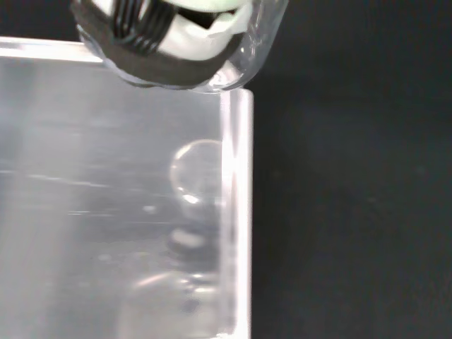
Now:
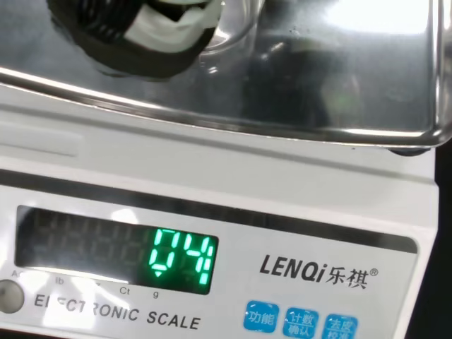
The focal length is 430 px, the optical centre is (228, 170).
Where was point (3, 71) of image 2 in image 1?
out of view
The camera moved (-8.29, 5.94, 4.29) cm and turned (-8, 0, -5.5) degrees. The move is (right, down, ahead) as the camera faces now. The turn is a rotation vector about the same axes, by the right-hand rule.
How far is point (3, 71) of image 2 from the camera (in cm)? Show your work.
Same point in image 1: out of view, so can't triangulate
Depth ~ 15.1 cm
